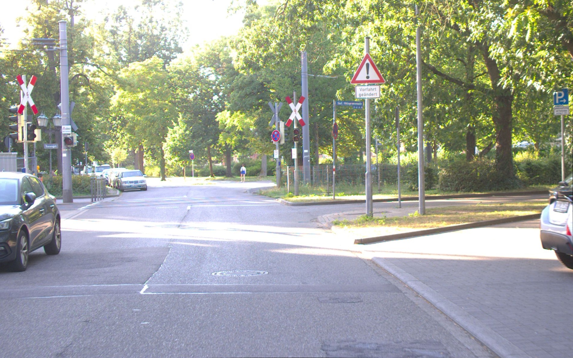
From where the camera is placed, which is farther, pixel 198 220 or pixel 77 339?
pixel 198 220

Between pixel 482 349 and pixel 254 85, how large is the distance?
4989 centimetres

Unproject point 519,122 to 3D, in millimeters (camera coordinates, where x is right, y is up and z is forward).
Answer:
(8646, 1935, 37596)

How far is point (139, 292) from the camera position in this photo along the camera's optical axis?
12088 millimetres

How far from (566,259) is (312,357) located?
19.0ft

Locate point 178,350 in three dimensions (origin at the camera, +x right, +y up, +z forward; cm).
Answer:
(-87, -143, 838)

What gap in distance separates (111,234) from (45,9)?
40.0 meters

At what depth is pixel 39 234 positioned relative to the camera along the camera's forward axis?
1529 cm

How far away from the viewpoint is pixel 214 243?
19716 mm

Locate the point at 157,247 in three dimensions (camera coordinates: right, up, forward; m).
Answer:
(-2.37, -1.33, 18.97)

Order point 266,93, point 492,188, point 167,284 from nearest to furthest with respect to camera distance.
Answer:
point 167,284
point 492,188
point 266,93

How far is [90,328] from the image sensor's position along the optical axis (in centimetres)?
948

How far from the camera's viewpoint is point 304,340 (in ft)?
29.2

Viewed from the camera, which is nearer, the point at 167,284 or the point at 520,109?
the point at 167,284

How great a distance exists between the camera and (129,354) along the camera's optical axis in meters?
8.19

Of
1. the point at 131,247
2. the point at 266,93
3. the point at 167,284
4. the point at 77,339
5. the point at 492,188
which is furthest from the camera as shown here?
the point at 266,93

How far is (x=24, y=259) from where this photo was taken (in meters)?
14.6

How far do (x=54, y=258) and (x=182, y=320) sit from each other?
24.5 ft

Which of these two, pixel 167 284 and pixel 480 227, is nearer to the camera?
pixel 167 284

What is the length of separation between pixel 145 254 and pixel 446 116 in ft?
69.1

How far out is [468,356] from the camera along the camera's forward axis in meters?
8.34

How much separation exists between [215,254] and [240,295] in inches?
220

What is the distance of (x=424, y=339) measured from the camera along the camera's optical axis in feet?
29.0
